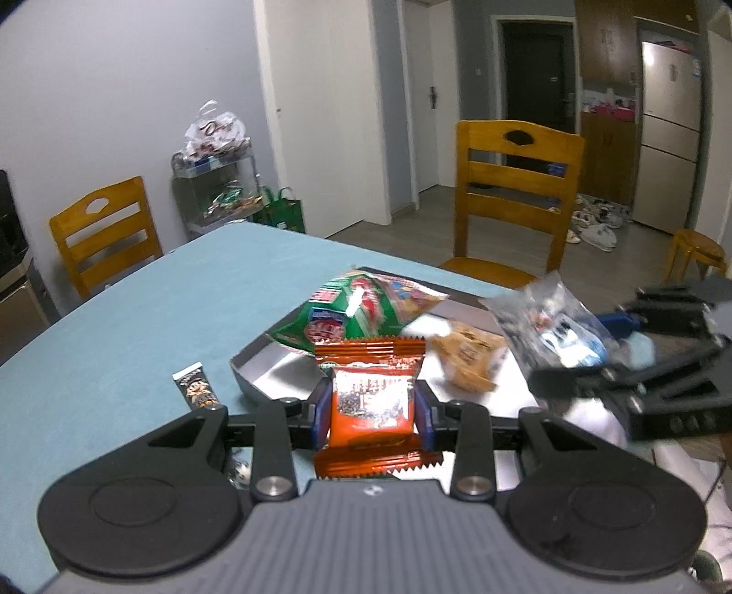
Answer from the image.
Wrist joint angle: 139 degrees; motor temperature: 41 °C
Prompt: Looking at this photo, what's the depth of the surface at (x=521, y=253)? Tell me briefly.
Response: Measured from the camera, the surface at (x=521, y=253) is 206cm away.

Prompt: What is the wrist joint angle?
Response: The wrist joint angle is 139 degrees.

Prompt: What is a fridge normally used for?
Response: It is used to keep food and drinks cold.

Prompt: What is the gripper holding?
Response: The gripper is holding a shiny orange-red packet.

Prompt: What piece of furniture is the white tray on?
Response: Table

